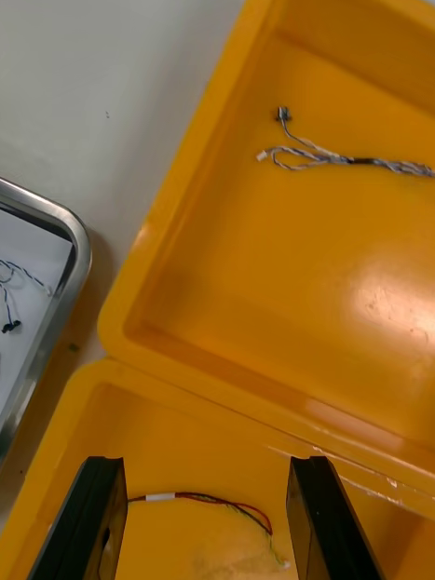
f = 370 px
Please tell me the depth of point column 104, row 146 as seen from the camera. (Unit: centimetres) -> Around 29.6 centimetres.
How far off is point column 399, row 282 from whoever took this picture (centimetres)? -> 32.1 centimetres or so.
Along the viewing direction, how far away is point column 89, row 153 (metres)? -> 0.295 metres from the camera.
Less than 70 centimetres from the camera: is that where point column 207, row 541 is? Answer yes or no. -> yes
